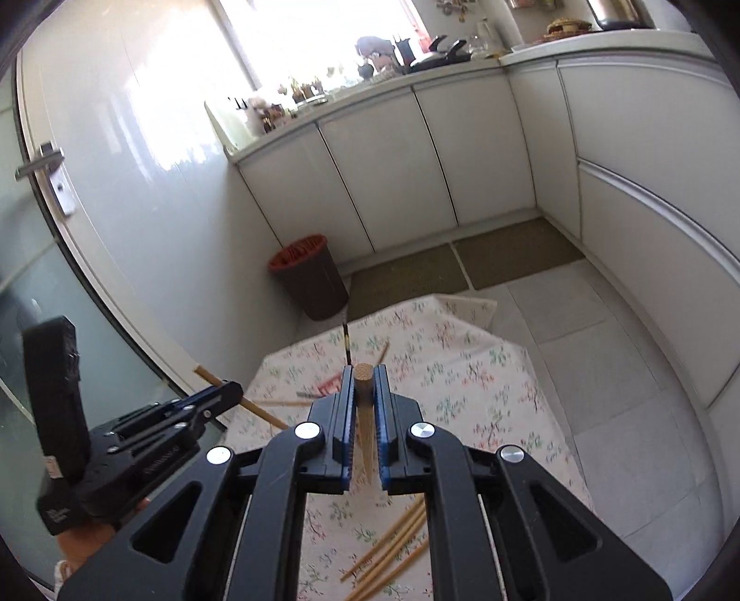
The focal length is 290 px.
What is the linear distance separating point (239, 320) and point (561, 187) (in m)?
1.247

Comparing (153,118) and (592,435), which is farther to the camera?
(153,118)

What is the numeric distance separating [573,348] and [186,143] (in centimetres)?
142.4

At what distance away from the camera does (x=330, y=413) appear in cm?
9.4

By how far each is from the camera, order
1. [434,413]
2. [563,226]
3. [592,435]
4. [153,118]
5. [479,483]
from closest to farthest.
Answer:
1. [479,483]
2. [434,413]
3. [592,435]
4. [153,118]
5. [563,226]

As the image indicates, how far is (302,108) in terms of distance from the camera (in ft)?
4.200

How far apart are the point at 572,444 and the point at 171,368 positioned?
2.906 feet

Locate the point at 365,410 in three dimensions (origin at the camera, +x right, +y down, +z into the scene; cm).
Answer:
(-0.2, 5.1, 12.8)

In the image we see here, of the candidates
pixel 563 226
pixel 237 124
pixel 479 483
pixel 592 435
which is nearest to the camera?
pixel 479 483

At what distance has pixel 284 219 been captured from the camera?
1227 mm

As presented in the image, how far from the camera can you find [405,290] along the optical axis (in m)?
1.156

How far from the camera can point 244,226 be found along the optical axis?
1.050 metres

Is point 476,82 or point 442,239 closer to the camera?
point 476,82

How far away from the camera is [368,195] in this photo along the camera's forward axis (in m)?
1.155

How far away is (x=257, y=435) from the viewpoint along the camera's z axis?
1.678ft

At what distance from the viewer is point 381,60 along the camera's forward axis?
3.756ft

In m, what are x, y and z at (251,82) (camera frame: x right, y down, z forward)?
(-0.731, -1.371, 1.297)

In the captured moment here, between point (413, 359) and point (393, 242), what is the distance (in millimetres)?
855

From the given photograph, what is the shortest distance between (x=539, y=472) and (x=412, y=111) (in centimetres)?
117.1

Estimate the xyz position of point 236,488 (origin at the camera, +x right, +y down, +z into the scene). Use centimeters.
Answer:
(-3.6, 5.1, 5.9)

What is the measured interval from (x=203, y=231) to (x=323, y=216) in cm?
54.7

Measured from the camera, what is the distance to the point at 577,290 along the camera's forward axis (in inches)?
31.00

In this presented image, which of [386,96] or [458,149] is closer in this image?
[386,96]
